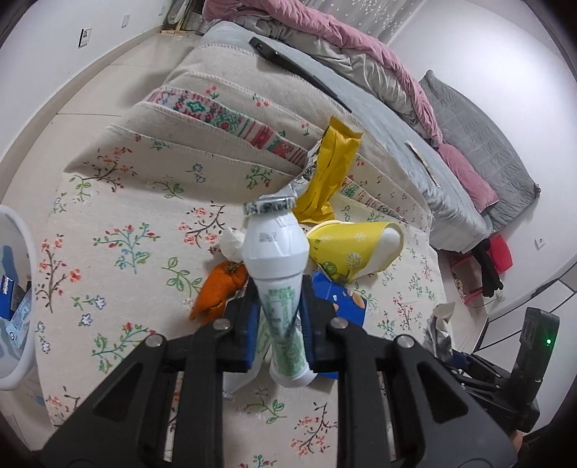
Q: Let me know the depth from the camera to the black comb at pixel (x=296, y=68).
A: approx. 8 inches
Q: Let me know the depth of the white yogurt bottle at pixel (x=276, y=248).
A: approx. 3 inches
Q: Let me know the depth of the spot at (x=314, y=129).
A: approx. 8 inches
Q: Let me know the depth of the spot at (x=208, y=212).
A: approx. 8 inches
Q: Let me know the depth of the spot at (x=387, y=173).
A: approx. 12 inches
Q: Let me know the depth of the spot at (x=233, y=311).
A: approx. 3 inches
